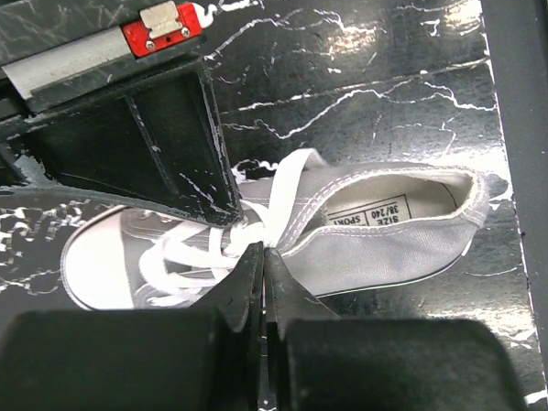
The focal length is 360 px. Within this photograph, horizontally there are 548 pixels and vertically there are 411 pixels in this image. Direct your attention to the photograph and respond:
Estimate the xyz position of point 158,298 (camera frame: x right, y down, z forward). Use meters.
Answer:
(-0.068, 0.055, 0.208)

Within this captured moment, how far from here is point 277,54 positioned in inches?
9.66

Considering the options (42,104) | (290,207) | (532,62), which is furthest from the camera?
(532,62)

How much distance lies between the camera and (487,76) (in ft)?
0.69

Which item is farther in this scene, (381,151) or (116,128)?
(381,151)

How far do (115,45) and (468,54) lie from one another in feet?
0.68

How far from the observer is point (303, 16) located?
9.53 inches

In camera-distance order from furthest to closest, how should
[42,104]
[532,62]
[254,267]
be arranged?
[532,62]
[254,267]
[42,104]

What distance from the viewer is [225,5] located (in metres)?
0.26

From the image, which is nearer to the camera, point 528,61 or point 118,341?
point 118,341

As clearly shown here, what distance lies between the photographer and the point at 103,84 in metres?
0.09

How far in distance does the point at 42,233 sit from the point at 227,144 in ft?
0.57

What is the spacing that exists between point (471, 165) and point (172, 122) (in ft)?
0.57

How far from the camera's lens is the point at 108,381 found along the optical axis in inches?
1.19

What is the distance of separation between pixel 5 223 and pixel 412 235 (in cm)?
32.0

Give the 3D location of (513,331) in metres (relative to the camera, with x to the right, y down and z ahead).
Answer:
(0.136, 0.072, 0.200)

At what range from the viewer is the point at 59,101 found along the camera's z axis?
0.09 metres

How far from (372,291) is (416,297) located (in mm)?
26

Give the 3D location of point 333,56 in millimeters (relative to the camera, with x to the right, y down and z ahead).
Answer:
(39, -98, 235)

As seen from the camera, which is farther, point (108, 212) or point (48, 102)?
point (108, 212)

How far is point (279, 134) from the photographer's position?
0.24m

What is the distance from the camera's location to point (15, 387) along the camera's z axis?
3.0cm
